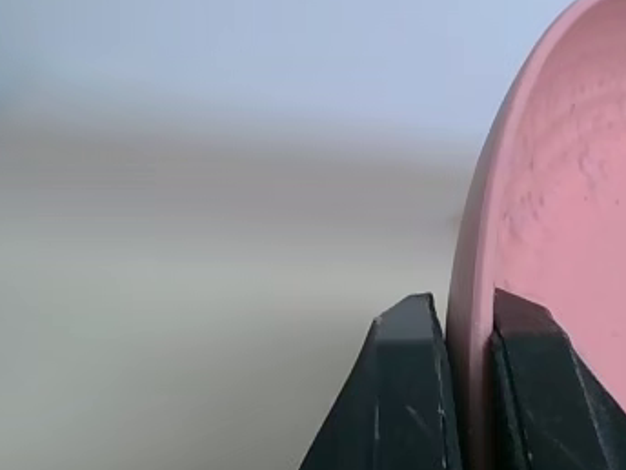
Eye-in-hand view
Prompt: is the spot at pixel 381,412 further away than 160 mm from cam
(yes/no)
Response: No.

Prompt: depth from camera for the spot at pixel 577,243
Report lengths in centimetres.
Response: Roughly 13.0 cm from the viewpoint.

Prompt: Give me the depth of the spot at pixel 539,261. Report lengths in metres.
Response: 0.123 m.

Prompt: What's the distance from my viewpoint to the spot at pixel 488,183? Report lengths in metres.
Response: The spot at pixel 488,183 sits about 0.093 m away.

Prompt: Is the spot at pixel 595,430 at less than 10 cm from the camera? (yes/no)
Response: Yes.

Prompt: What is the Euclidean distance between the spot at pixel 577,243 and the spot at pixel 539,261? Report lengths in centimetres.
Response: Best guess: 1.2 cm.

